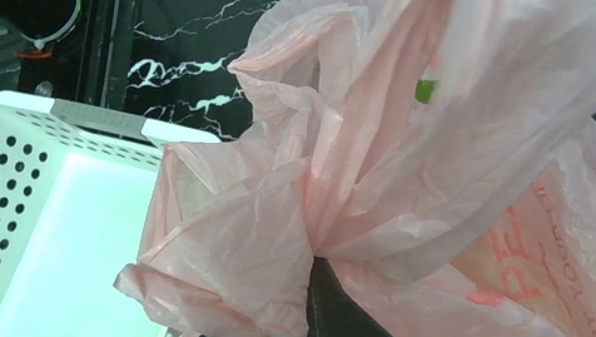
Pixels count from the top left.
### Determine whether the bag located at <363, 222> is located at a distance greater than 190 millimetres from the camera. (yes/no)
No

### How far is the point at <3, 108> from me, looking through this camera? No need to be exact.
Around 392 millimetres

### From where the camera stands, is the point at <406, 144> or the point at <43, 191> closer?
The point at <406, 144>

### Is the point at <217, 102> more remote from the camera than the point at <467, 189>? (yes/no)
Yes

